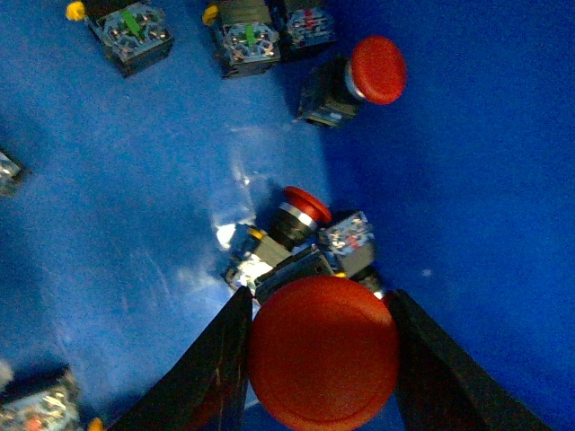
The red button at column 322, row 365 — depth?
Close to 80 mm.
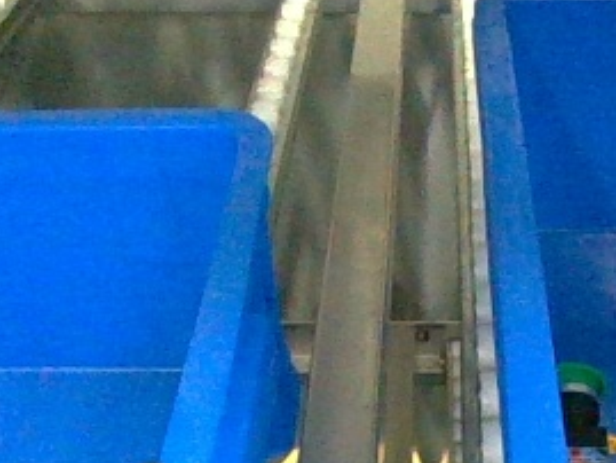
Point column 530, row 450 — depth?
Close to 273 mm.
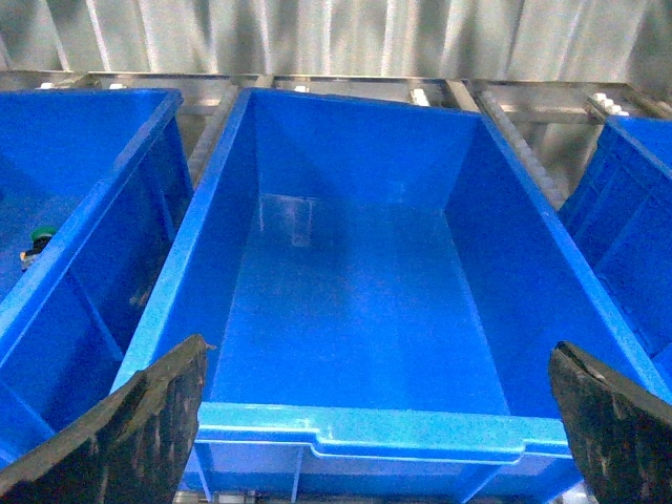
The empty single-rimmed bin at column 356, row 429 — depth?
Close to 217 mm.
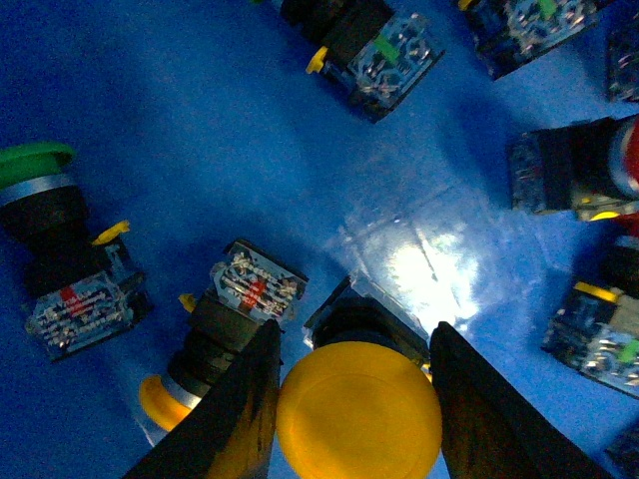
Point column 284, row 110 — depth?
Close to 176 mm.
